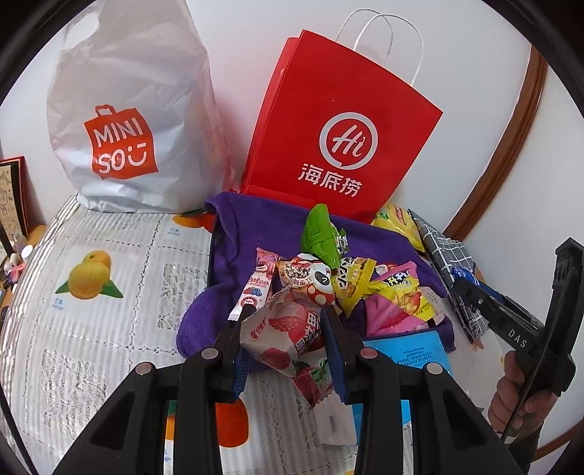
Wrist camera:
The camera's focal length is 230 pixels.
> What is the depth separation between the spot at pixel column 338, row 367 and the spot at pixel column 255, row 239, the farther of the two?
[A] 0.217 m [B] 0.451 m
A
> Where along the depth axis is the strawberry packet at column 283, row 336, counting from the camera?
[A] 0.094 m [B] 0.133 m [C] 0.047 m [D] 0.067 m
A
> I'm trying to figure out if the spot at pixel column 232, row 422 or the spot at pixel column 130, row 385 is closer to the camera. Which?
[A] the spot at pixel column 232, row 422 [B] the spot at pixel column 130, row 385
B
